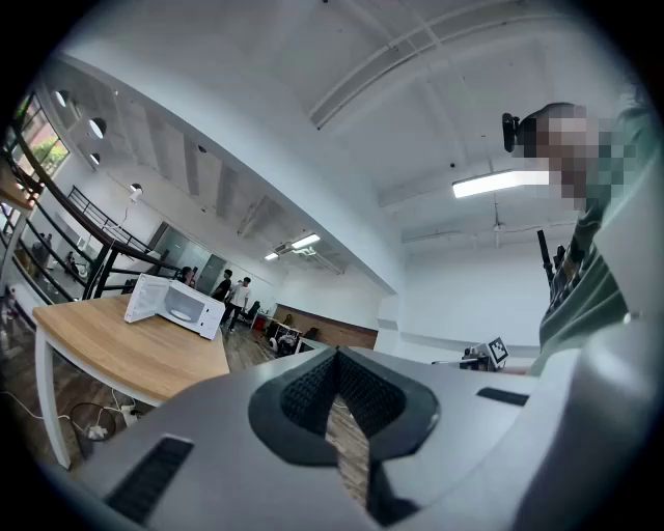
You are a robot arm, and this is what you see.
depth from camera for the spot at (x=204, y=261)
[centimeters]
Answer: 550.1 cm
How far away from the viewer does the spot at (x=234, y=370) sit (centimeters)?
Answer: 191.7 cm
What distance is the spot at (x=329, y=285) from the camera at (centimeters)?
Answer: 465.0 cm
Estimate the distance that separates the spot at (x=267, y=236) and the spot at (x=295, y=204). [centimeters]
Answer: 447.3 cm
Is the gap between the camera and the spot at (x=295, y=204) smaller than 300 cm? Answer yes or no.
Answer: yes
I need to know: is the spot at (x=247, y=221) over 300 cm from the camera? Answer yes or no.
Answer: yes
